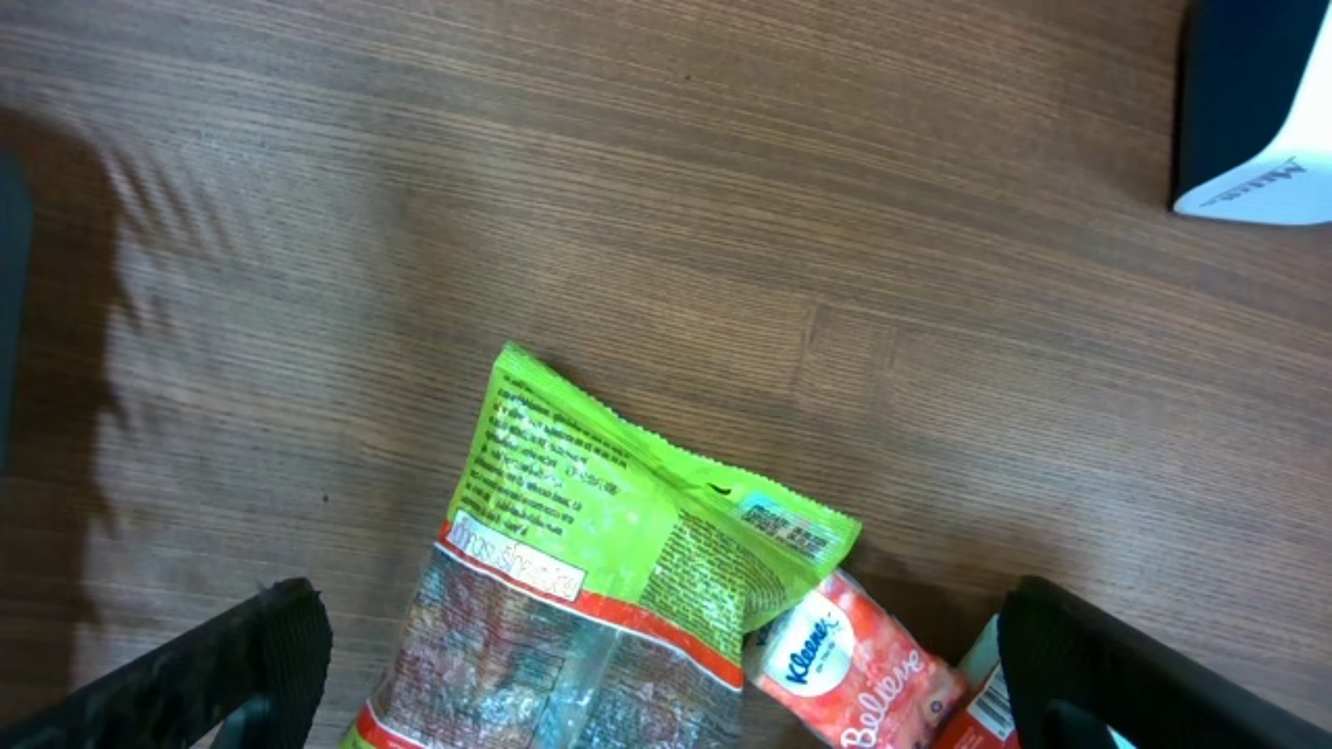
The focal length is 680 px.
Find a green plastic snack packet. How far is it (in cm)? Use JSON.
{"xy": [627, 552], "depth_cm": 22.2}
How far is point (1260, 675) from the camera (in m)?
0.307
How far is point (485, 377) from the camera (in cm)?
25.6
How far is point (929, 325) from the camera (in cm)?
28.5
